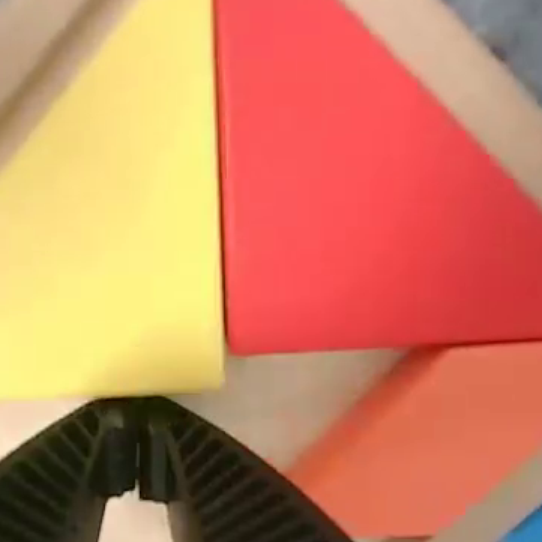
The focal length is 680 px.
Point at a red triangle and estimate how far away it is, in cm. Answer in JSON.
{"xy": [376, 230], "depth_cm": 10.3}
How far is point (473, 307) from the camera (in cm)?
10.7
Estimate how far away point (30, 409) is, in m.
0.119
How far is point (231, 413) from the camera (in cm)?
11.9
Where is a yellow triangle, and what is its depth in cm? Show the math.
Location: (72, 284)
Edge pixels: (6, 168), (222, 343)
Apparent span = sqrt((222 - 6)^2 + (343 - 168)^2) = 278 px
Physical span: about 4.3 cm
Distance = focal length * physical span / apparent span = 680 * 4.3 / 278 = 10.5 cm
